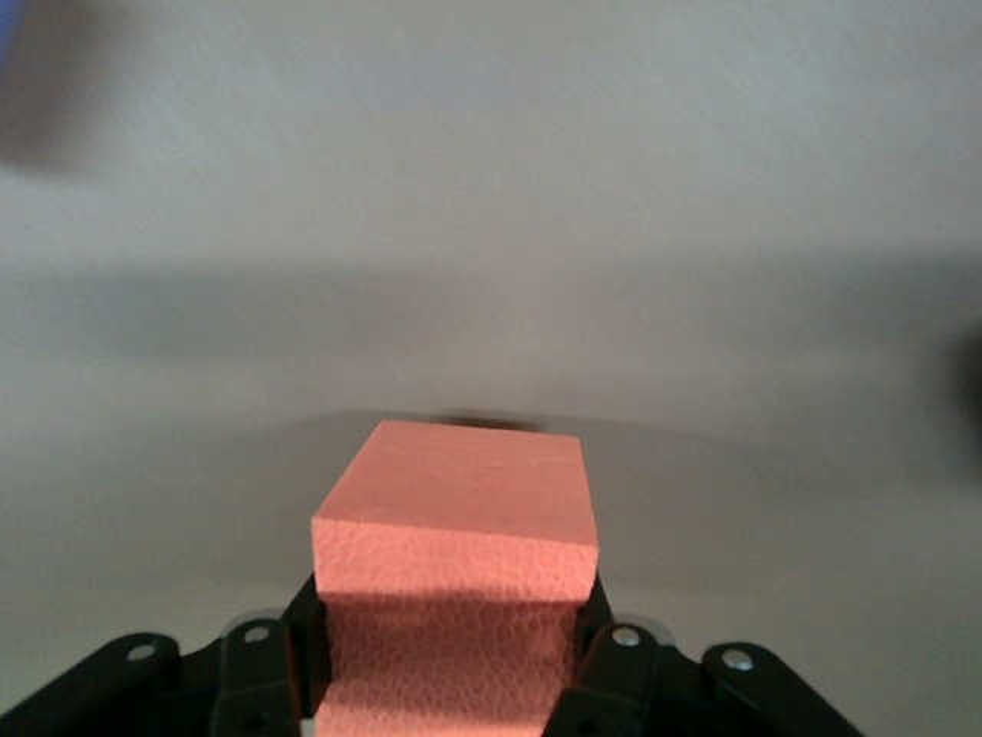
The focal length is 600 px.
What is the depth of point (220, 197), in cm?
18.4
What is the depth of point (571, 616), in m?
0.125
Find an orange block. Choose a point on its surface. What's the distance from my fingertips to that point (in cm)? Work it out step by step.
Where the fingertips would meet: at (458, 600), depth: about 16.4 cm
Orange block: at (454, 533), depth: about 11.9 cm
Forward = object depth - fingertip depth = 11.9 - 16.4 = -4.5 cm
Right of the fingertips: about 0.2 cm
Down from the fingertips: about -3.0 cm
Distance = sqrt(forward^2 + right^2 + down^2) = sqrt((-4.5)^2 + 0.2^2 + (-3.0)^2) = 5.4 cm
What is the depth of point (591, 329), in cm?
19.3
